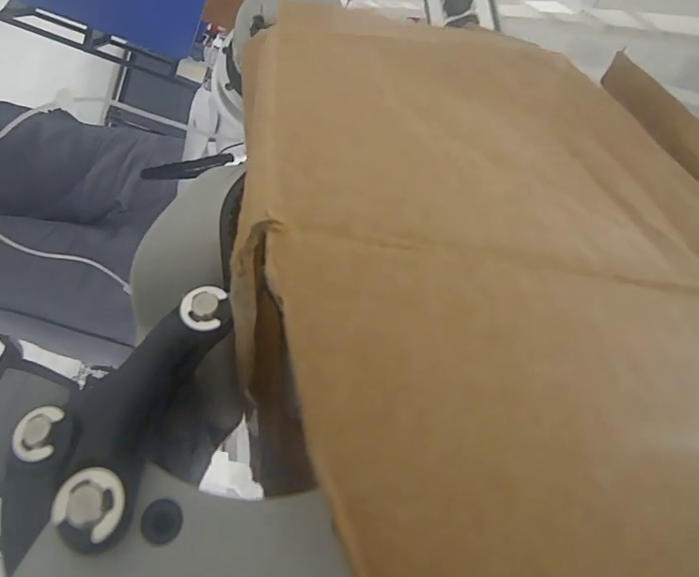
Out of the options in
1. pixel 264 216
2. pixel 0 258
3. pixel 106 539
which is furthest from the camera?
pixel 0 258

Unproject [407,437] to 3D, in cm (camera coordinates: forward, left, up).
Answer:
(7.0, -0.8, -2.1)

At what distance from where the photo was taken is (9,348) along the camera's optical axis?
1.48 meters

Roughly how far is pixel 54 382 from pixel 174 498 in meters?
1.85

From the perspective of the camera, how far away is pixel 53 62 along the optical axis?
216.4 cm

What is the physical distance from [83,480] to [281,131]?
6.9cm

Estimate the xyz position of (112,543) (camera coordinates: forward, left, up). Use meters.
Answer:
(0.058, 0.030, -0.033)

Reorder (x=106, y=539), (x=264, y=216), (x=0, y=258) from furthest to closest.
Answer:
(x=0, y=258), (x=264, y=216), (x=106, y=539)

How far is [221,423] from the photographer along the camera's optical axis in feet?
0.28

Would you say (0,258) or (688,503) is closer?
(688,503)

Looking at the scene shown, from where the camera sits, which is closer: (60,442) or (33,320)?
(60,442)

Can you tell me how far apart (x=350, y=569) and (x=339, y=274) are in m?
0.04

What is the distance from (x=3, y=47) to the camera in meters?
1.54

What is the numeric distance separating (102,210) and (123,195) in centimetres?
4.3

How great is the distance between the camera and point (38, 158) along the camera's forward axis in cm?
63.6

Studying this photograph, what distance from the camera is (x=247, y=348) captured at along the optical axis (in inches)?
3.25

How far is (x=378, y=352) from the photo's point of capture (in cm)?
7.4

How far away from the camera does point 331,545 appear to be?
0.211 ft

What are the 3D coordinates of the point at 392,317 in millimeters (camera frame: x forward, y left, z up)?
(77, -7, -4)

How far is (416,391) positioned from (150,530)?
0.139ft

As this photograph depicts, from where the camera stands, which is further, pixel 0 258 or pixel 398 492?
pixel 0 258

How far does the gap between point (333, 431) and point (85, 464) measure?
3.7cm

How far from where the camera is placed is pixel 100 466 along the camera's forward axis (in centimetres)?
6.3
